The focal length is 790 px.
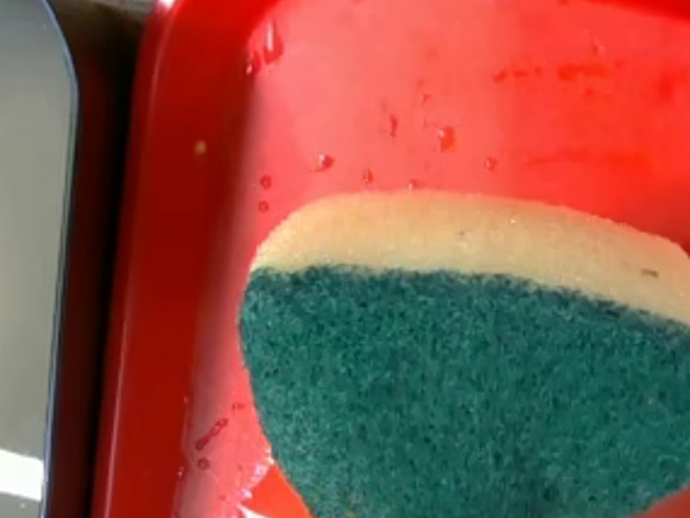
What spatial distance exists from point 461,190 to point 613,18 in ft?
0.152

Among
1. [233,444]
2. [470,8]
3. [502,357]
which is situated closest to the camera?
[502,357]

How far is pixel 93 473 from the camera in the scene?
17.7 cm

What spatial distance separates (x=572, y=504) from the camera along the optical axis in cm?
8.7

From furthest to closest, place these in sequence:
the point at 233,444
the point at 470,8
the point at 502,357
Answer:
the point at 233,444, the point at 470,8, the point at 502,357

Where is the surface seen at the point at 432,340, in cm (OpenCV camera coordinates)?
(1.0, 0.9, 8.5)

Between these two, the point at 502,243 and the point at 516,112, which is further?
the point at 516,112

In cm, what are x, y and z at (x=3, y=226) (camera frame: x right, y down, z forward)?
(-7.3, -0.7, 18.6)

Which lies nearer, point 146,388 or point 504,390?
point 504,390

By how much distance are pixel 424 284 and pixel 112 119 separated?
3.51 inches

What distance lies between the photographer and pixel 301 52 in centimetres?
16.6

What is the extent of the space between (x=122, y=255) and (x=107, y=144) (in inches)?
0.91

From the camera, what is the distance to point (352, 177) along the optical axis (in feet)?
0.557

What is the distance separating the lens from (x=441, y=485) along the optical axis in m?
0.085

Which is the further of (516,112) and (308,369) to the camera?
(516,112)

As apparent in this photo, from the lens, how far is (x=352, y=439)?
0.287 feet

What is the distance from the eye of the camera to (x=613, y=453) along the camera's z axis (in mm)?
86

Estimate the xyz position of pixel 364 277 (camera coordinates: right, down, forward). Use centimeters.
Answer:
(0.2, 0.2, 8.7)

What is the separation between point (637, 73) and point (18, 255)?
0.458 feet

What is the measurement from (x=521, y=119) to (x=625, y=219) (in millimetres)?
30

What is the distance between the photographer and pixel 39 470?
0.198 metres

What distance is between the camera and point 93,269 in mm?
157

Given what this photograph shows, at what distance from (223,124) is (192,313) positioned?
4.2cm
